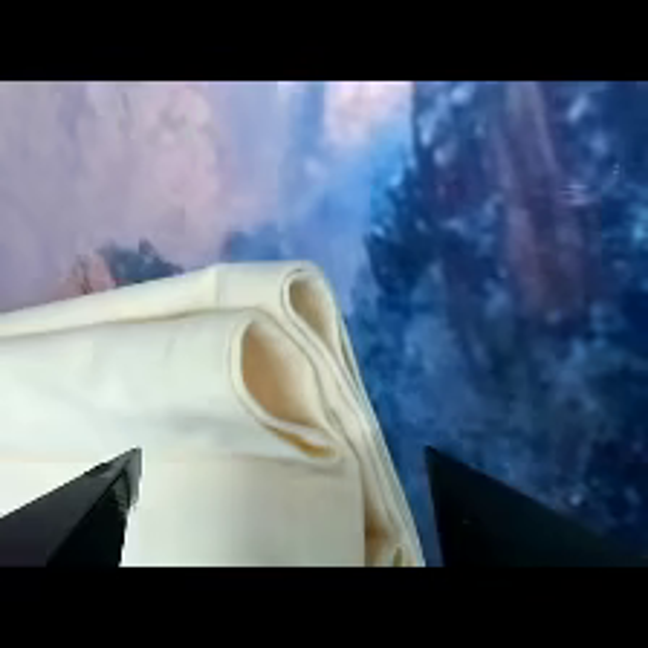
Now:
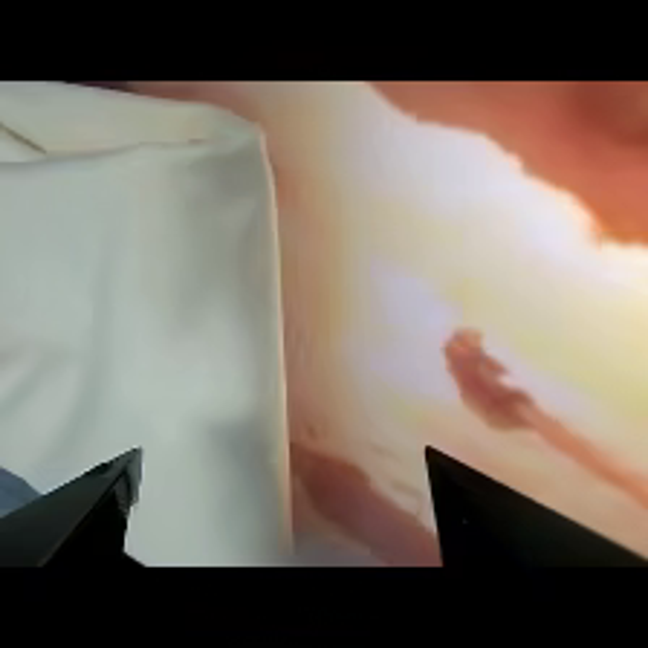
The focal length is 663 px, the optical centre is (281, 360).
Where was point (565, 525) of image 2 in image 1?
on the gripper
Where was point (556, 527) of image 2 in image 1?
on the gripper
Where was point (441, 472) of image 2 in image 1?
on the gripper
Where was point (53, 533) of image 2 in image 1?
on the gripper
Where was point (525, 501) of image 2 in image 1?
on the gripper
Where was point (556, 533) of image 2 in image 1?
on the gripper
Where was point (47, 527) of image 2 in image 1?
on the gripper
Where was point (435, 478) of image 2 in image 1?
on the gripper
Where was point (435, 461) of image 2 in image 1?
on the gripper
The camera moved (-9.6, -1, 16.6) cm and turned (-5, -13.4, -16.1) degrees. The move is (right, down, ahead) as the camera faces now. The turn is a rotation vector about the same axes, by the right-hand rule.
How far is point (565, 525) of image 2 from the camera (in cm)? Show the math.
In image 1: it moves with the camera, so can't triangulate
Estimated depth ~ 13.6 cm
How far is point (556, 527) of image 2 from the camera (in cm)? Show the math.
In image 1: it moves with the camera, so can't triangulate
Estimated depth ~ 13.4 cm
